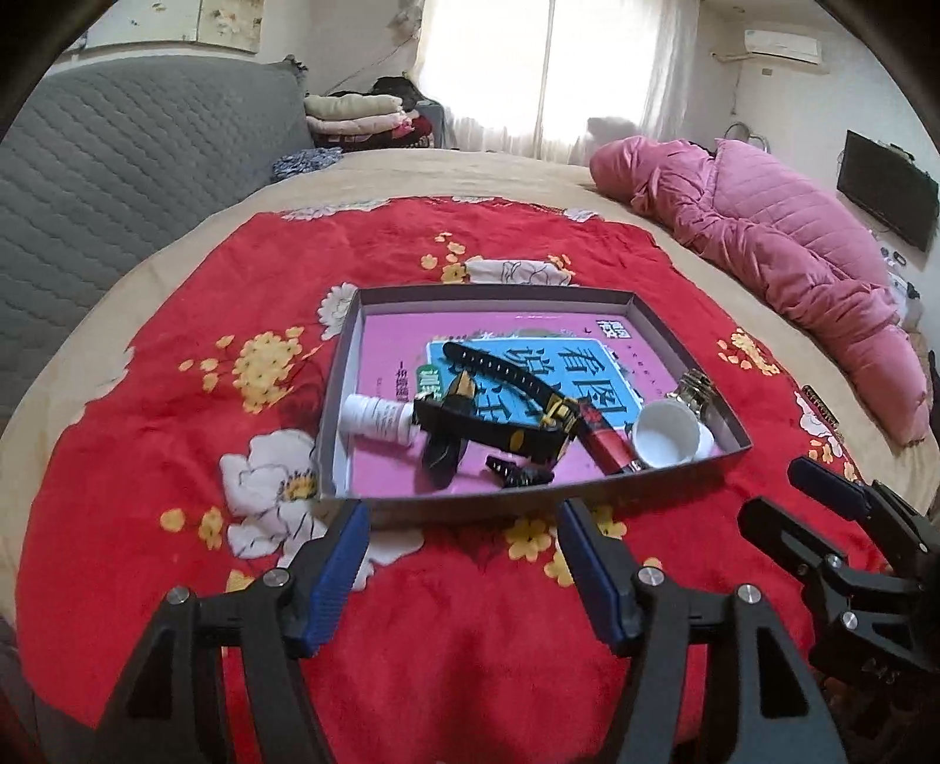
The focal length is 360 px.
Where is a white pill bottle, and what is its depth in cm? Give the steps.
Location: (379, 415)
Endpoints: (377, 440), (382, 398)
Apparent size = √((382 − 377)² + (440 − 398)²) = 42 px
True size ≈ 2.7 cm
Distance from the camera = focal length × true size ÷ apparent size = 360 × 2.7 ÷ 42 = 23.1 cm
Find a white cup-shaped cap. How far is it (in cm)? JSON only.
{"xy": [667, 435], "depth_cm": 22.4}
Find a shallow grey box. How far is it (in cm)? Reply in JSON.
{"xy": [532, 509], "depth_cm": 19.9}
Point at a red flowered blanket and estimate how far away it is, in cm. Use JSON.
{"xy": [177, 412], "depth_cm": 23.0}
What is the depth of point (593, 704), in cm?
12.8
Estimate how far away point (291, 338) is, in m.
0.303
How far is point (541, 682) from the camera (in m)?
0.138
